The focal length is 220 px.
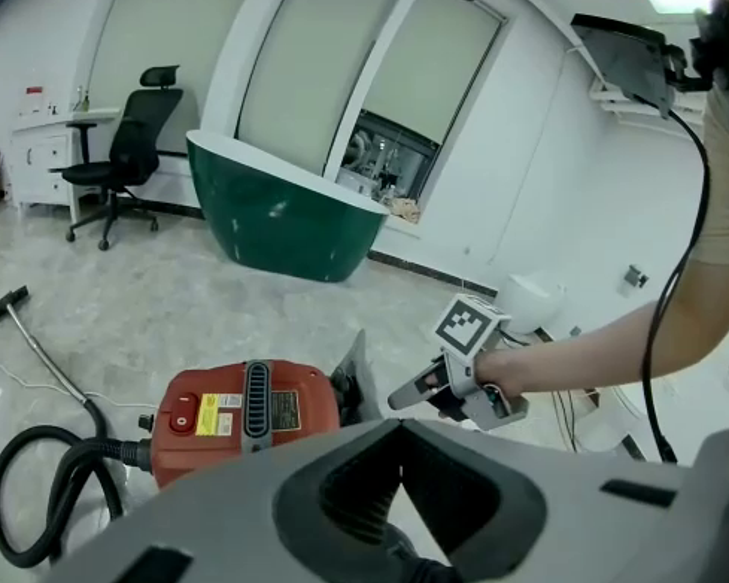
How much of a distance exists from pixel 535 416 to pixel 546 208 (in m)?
2.041

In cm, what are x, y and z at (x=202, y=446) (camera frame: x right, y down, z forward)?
(-19.9, 17.6, 20.6)

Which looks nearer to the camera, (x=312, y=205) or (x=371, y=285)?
(x=312, y=205)

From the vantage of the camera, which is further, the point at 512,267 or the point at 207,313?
the point at 512,267

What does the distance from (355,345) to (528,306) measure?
1803 millimetres

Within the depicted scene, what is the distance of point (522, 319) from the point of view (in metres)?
1.691

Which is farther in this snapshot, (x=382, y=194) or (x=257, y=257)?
(x=382, y=194)

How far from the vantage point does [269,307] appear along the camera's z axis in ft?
3.543

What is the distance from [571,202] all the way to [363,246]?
2303mm

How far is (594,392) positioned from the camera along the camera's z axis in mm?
1244

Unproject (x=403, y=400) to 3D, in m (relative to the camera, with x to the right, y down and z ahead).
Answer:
(0.052, 0.153, 0.291)

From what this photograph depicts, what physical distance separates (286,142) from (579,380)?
2.100 metres

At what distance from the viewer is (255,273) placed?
1.279m

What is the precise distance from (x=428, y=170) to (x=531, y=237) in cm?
130.7

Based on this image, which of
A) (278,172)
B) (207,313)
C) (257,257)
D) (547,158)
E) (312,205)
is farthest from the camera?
(547,158)

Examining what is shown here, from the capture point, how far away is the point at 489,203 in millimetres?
1830

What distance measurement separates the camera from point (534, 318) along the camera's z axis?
167.1 cm

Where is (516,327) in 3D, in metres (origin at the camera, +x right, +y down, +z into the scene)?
(1.367, 0.308, 1.746)

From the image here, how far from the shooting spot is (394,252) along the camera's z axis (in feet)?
6.656

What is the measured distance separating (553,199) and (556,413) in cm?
205.6

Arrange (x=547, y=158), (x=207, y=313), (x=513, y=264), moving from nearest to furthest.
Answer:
(x=207, y=313)
(x=547, y=158)
(x=513, y=264)

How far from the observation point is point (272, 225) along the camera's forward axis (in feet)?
3.743

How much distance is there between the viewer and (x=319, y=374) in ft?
1.125
